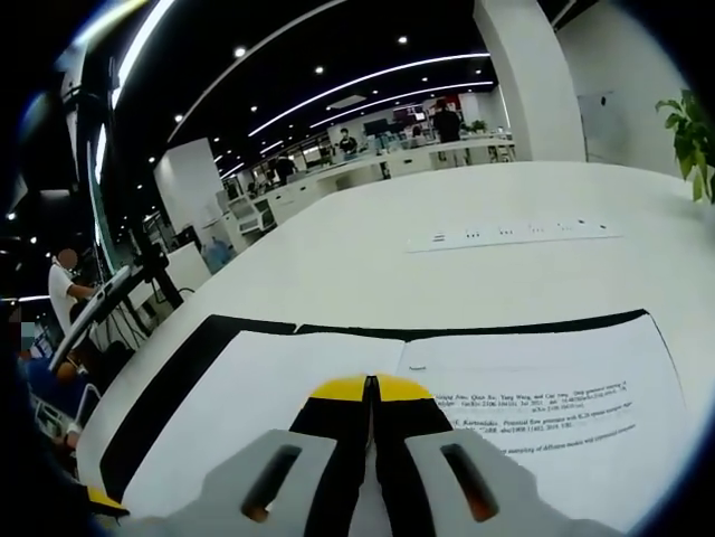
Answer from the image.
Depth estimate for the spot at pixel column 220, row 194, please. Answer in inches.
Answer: about 122.6 in
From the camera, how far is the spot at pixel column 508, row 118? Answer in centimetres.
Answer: about 189.6 cm
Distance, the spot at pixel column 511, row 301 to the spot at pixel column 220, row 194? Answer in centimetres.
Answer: about 406.1 cm
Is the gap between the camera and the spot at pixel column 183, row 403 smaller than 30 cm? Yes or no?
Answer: yes
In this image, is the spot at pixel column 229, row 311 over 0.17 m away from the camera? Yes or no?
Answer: yes
